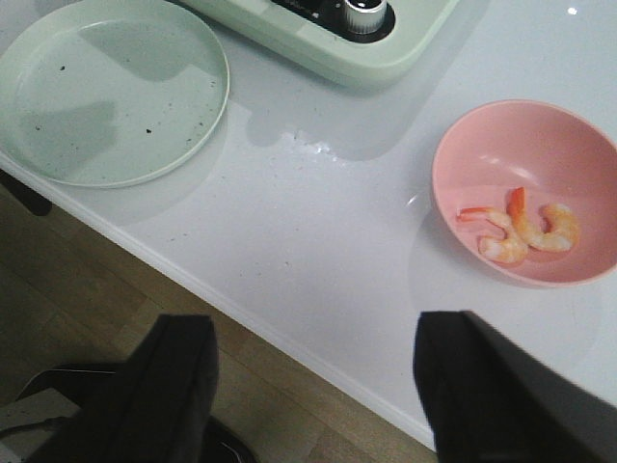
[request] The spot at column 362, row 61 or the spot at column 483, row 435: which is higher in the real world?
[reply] spot at column 483, row 435
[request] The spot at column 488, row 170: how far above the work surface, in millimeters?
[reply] 16
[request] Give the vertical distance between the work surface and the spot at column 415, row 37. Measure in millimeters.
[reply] 59
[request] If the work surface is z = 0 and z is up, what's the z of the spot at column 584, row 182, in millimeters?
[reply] 33
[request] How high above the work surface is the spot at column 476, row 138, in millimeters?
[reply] 41
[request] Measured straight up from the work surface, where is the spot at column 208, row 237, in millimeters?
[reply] 0
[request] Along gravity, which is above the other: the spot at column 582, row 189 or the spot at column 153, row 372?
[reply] spot at column 153, row 372
